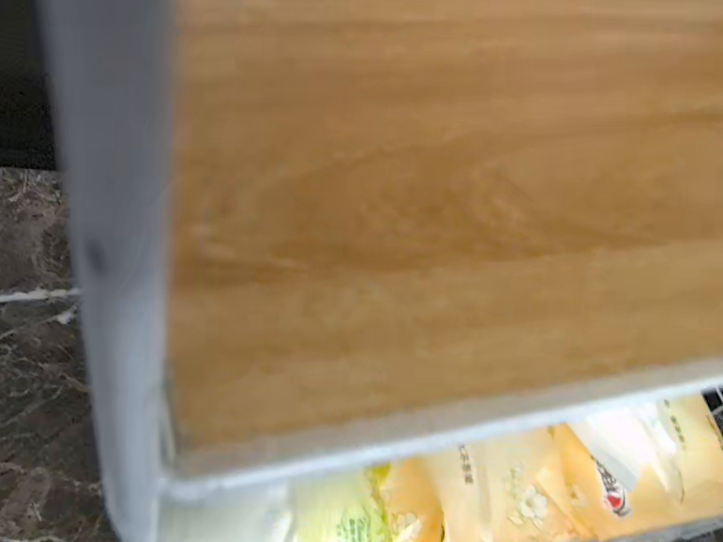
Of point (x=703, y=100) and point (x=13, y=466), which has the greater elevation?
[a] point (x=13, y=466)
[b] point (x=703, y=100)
b
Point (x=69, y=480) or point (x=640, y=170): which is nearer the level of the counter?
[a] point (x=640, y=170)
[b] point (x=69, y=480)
b
